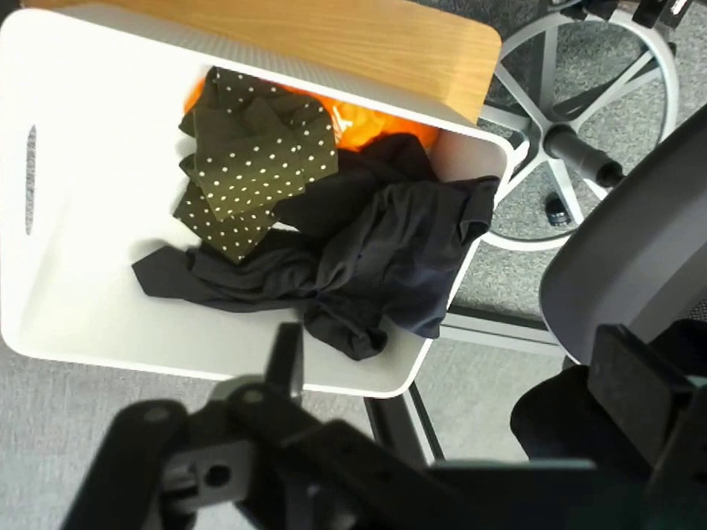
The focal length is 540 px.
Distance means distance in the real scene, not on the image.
(1) distance from the spot at (x=19, y=369) to the spot at (x=612, y=107)?
Solution: 176.9cm
(2) What depth does the camera see the spot at (x=568, y=118) at?
Solution: 112.0cm
(3) depth from camera for the spot at (x=19, y=369)
Solution: 158.1cm
(4) Which has more distance from the camera: the spot at (x=472, y=151) or the spot at (x=290, y=498)?
Solution: the spot at (x=472, y=151)
(5) Which one is more distant from the lens: the spot at (x=678, y=205) or the spot at (x=326, y=482)?
Solution: the spot at (x=678, y=205)
(6) The spot at (x=290, y=498) and the spot at (x=568, y=118): distance?
Solution: 117.3cm
(7) camera to the spot at (x=612, y=107) distance pls
Solution: 131.1cm
